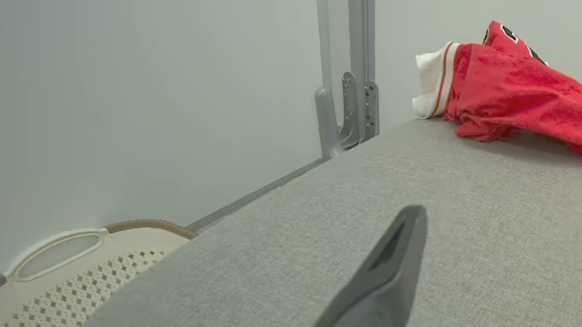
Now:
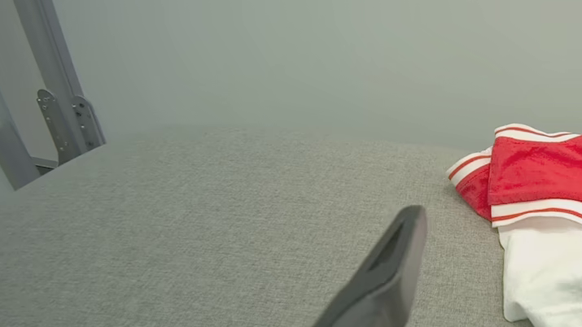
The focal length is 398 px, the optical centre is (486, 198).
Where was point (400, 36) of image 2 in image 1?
out of view
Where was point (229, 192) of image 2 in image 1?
[530, 163]
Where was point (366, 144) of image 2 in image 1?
out of view
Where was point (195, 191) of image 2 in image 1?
[507, 158]
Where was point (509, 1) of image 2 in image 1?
out of view
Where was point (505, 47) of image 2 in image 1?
out of view
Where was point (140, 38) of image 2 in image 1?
[424, 44]
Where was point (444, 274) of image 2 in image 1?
out of view
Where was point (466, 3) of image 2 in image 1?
out of view
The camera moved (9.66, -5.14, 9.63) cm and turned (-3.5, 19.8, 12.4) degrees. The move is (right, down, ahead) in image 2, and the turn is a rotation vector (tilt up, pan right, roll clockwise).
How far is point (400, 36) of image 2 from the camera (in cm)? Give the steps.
Same point in image 1: out of view, so can't triangulate
Estimated depth: about 65.9 cm
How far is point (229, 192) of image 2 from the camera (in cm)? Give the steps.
Same point in image 1: (530, 163)
Lens distortion: small
Corrected for the turn = (530, 163) rotated by (3.5, -19.8, -12.4) degrees = (380, 143)
Shift in x = 380 - 229 = 151 px
Pixels from centre = 380 - 486 = -106 px
Depth = (focal length * move right - pixels from centre * move ahead) / shift = (398 * 9.66 - (-106) * 9.63) / 151 = (3844.68 - (-1020.78)) / 151 = 4865.46 / 151 = 32.2 cm
